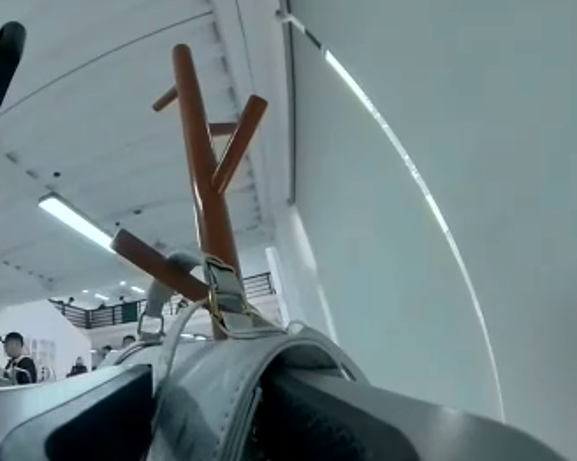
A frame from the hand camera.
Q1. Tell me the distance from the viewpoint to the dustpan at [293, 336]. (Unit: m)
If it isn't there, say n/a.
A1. n/a

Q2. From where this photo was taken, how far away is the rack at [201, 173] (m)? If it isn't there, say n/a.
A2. About 0.25 m

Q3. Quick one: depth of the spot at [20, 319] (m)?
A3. About 3.28 m

